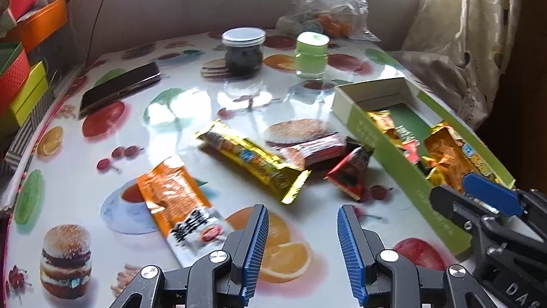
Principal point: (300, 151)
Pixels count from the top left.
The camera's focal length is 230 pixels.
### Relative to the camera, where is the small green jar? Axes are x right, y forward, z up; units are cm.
1.5, 34.1, 15.1

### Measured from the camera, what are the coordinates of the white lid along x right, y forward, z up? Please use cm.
-9.2, 34.0, 19.2

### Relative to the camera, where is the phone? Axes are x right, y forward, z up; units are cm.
-30.6, 29.7, 11.1

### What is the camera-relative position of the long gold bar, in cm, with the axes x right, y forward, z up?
-4.4, 21.4, -0.6

